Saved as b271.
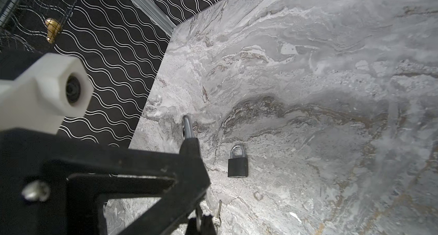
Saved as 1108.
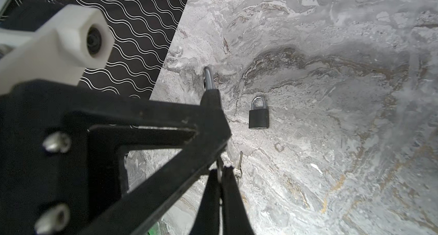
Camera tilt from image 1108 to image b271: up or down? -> up
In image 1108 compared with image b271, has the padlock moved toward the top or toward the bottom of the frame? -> toward the top
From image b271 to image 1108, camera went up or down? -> down
